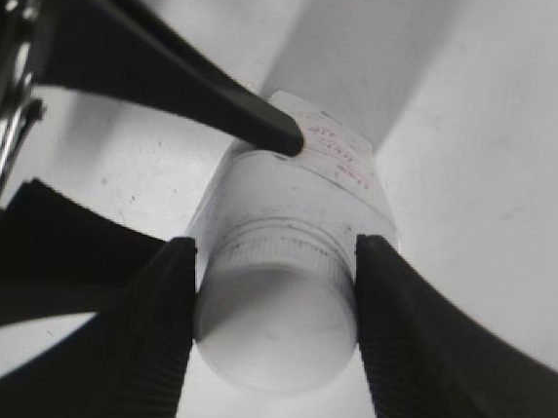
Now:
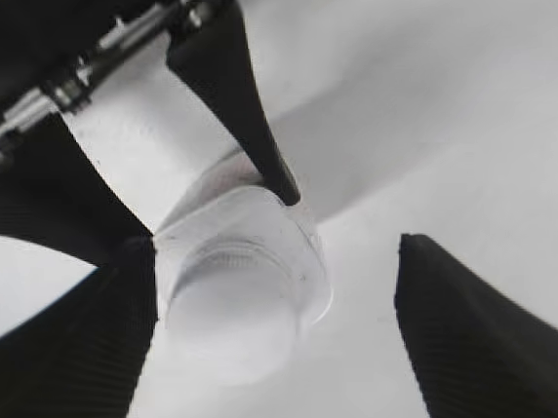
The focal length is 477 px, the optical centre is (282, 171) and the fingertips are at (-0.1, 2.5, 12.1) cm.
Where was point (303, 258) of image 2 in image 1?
[336, 206]
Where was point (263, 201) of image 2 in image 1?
[261, 165]
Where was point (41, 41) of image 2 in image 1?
out of view
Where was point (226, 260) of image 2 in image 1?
[239, 254]
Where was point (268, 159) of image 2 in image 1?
[239, 120]
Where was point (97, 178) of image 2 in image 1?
[102, 223]
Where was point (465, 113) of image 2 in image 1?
out of view
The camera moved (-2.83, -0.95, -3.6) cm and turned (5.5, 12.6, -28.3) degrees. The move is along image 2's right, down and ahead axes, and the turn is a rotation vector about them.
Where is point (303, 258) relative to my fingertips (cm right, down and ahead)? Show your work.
Match in image 1: (336, 206)
Lens distortion: small
With the camera's turn undone = (336, 206) rotated by (-5.5, -12.6, 28.3) degrees = (200, 247)
Parallax in x = 200 - 303 = -103 px
Pixels from centre = 200 - 282 = -82 px
Depth = (focal length * move right - pixels from centre * move ahead) / parallax = (477 * (-2.83) - (-82) * (-3.6)) / (-103) = (-1349.91 - 295.2) / (-103) = -1645.11 / (-103) = 16.0 cm
Right of the camera = (x - centre x) * depth / focal length = (303 - 282) * 16.0 / 477 = 0.7 cm
Down from the camera = (y - centre y) * depth / focal length = (258 - 171) * 16.0 / 477 = 2.9 cm
From the fingertips = (right, down, depth) - fingertips = (0.7, 2.9, 16.0) - (-0.1, 2.5, 12.1) = (0.8, 0.4, 3.9) cm
Is that point where the fingertips would close? no
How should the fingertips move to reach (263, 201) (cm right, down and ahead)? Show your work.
Match in image 1: (261, 165)
Lens distortion: small
With the camera's turn undone = (261, 165) rotated by (-5.5, -12.6, 28.3) degrees = (152, 174)
Parallax in x = 152 - 263 = -111 px
Pixels from centre = 152 - 282 = -130 px
Depth = (focal length * move right - pixels from centre * move ahead) / parallax = (477 * (-2.83) - (-130) * (-3.6)) / (-111) = (-1349.91 - 468) / (-111) = -1817.91 / (-111) = 16.4 cm
Right of the camera = (x - centre x) * depth / focal length = (263 - 282) * 16.4 / 477 = -0.7 cm
Down from the camera = (y - centre y) * depth / focal length = (201 - 171) * 16.4 / 477 = 1.0 cm
From the fingertips = (right, down, depth) - fingertips = (-0.7, 1.0, 16.4) - (-0.1, 2.5, 12.1) = (-0.6, -1.5, 4.3) cm
Is that point where the fingertips would close? no
